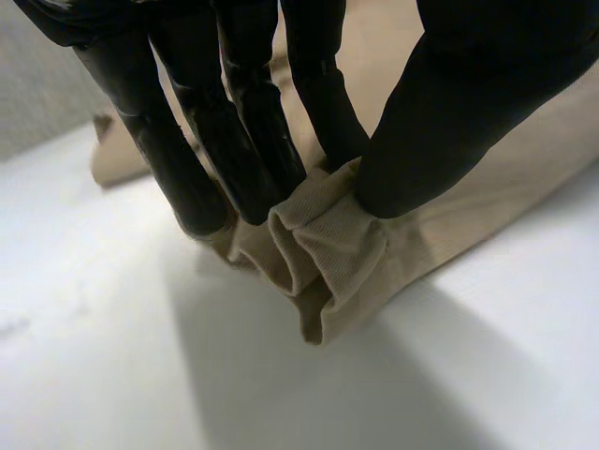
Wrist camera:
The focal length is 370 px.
<question>Say the depth of the surface at (68, 132). Report lengths in millimetres.</question>
<answer>652</answer>
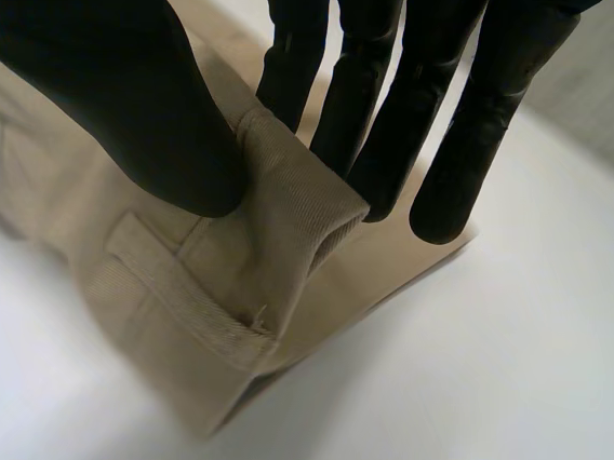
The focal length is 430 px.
<question>Say the depth of the surface at (606, 249). Report lengths in millimetres.</question>
<answer>421</answer>
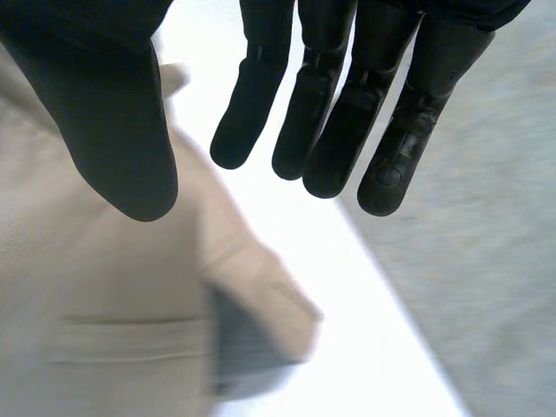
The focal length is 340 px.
<question>Say the depth of the surface at (426, 383). Report lengths in millimetres.</question>
<answer>466</answer>
